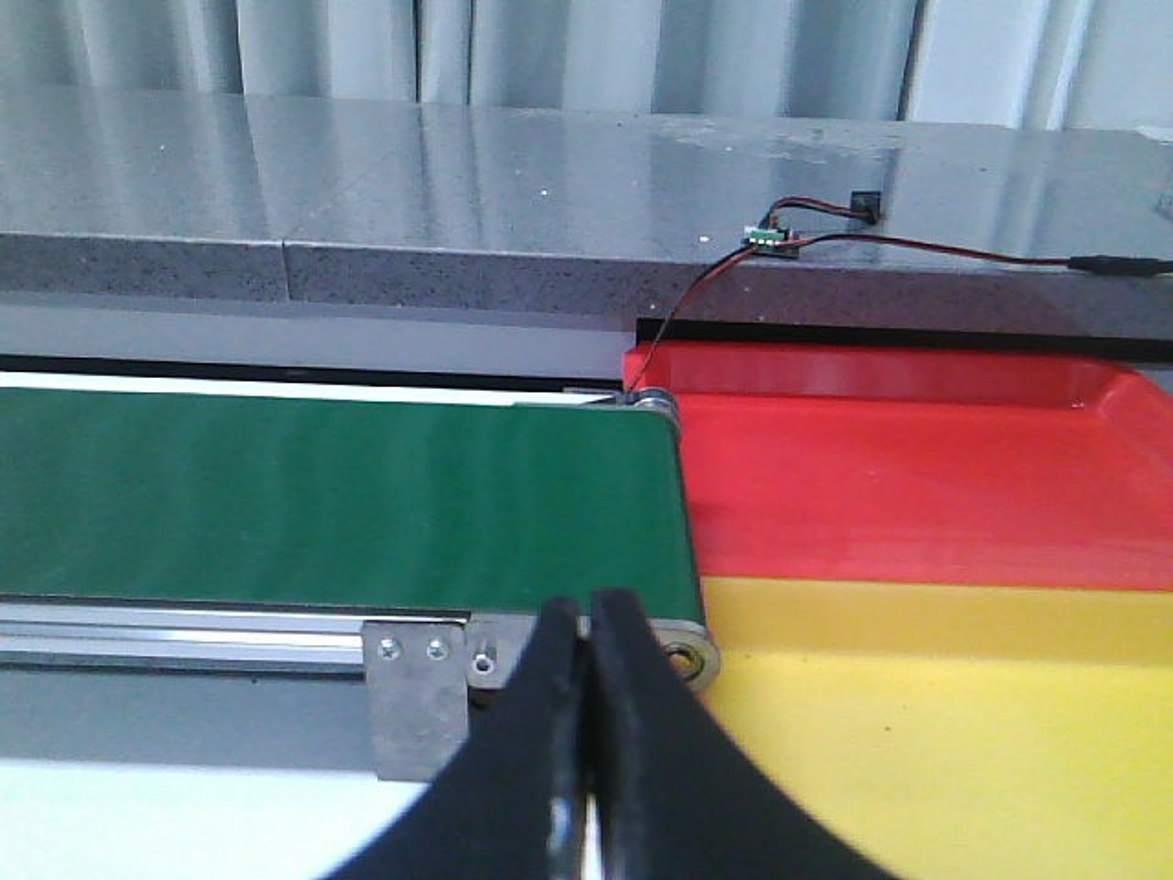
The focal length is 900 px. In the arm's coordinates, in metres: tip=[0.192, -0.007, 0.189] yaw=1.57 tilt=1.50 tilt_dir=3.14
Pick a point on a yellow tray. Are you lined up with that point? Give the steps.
Yellow tray: at (975, 732)
Where the gripper would land, going straight down: below the image
Error right in the image ≈ 0.144 m
Error up in the image ≈ 0.169 m
Image right, in the arm's axes = (cos(yaw), sin(yaw)) = (cos(1.57), sin(1.57)) = (0.001, 1.000)
Image up, in the arm's axes = (-sin(yaw), cos(yaw)) = (-1.000, 0.001)
Move = error right * image right + error up * image up = 0.144 * (0.001, 1.000) + 0.169 * (-1.000, 0.001) = (-0.169, 0.144) m
Goal = tip + move = (0.192, -0.007) + (-0.169, 0.144) = (0.023, 0.137) m
Distance to move = sqrt((-0.169)^2 + 0.144^2) = 0.222 m
Lined up (within 0.02 m)? 0.222 >= 0.02, so no
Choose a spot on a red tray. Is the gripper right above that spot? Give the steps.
Red tray: at (840, 462)
Where the gripper would land, going straight down: below the image
Error right in the image ≈ 0.145 m
Error up in the image ≈ 0.376 m
Image right, in the arm's axes = (cos(yaw), sin(yaw)) = (cos(1.57), sin(1.57)) = (0.001, 1.000)
Image up, in the arm's axes = (-sin(yaw), cos(yaw)) = (-1.000, 0.001)
Move = error right * image right + error up * image up = 0.145 * (0.001, 1.000) + 0.376 * (-1.000, 0.001) = (-0.376, 0.145) m
Goal = tip + move = (0.192, -0.007) + (-0.376, 0.145) = (-0.184, 0.138) m
Distance to move = sqrt((-0.376)^2 + 0.145^2) = 0.403 m
Lined up (within 0.02 m)? 0.403 >= 0.02, so no
